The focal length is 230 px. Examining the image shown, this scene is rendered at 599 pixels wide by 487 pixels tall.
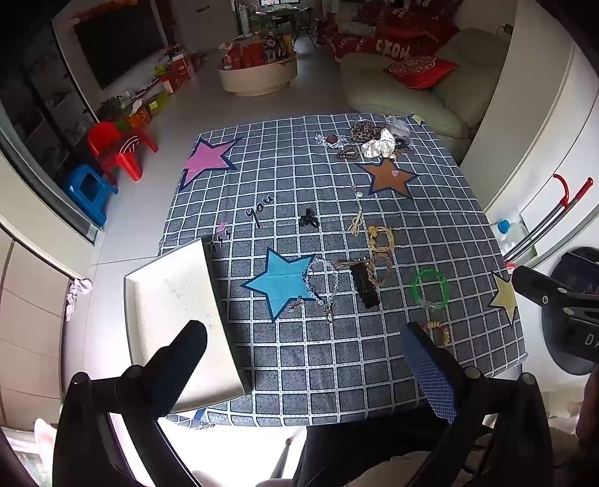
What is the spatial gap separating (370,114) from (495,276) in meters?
0.59

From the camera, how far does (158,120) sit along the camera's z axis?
6.027ft

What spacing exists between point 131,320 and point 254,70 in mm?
2063

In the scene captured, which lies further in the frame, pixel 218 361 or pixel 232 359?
pixel 218 361

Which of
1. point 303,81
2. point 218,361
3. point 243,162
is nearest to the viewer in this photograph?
point 218,361

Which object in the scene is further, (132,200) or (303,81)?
(303,81)

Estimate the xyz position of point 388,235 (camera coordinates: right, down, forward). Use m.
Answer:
(0.162, -0.039, 0.412)

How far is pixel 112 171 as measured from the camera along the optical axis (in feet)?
4.89

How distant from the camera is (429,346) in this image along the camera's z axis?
0.09m

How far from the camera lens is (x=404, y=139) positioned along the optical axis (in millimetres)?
549

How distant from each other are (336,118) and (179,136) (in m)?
1.62

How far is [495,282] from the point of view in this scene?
1.153ft

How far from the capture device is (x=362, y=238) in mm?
413

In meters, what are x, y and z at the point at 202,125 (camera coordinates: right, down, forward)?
(-0.863, -1.129, 1.626)

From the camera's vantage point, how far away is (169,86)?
210.2 centimetres

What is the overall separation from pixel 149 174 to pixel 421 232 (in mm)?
1797

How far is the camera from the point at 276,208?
456 millimetres

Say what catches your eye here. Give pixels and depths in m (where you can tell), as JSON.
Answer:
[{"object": "small black bow", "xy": [309, 221], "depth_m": 0.436}, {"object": "clear bead bracelet", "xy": [324, 279]}, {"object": "white tray", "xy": [180, 311], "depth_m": 0.366}, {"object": "black hair clip", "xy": [365, 287], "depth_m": 0.368}]
